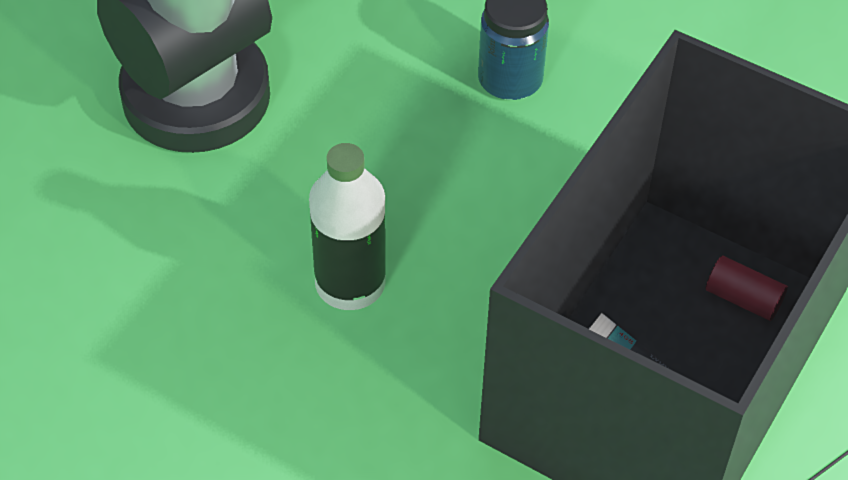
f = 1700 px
### How much farther into the scene does the jar near (513, 47) lie than the surface at (811, 95)? No need to be exact.
0.2 m

### Depth to the cylinder near (746, 288), please. No need to be exact.
1.5 m

### Is the surface at (802, 75) farther from the camera than the bottle near (348, 231), or is it the other way around?
the surface at (802, 75)

### Please determine how far apart the bottle near (348, 231) and the cylinder near (746, 288) are. No need to be exact.
0.3 m

### How much farther into the scene does the surface at (118, 237) lie than the surface at (657, 374)? No need to be exact.
0.3 m

### How far is the surface at (315, 246) from where the picture was taken? No need to be exact.
1.4 m

### Between the surface at (313, 198) and the jar near (513, 47), how far is it? No need to be exact.
0.3 m

